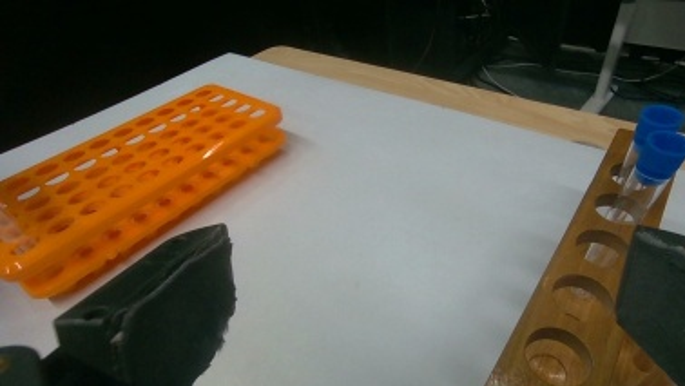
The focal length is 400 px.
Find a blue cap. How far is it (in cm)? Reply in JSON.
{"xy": [667, 149], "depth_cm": 16.3}
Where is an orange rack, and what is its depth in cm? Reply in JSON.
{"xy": [89, 203], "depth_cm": 29.3}
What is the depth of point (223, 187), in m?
0.37
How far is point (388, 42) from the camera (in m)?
1.56
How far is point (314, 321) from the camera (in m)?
0.26
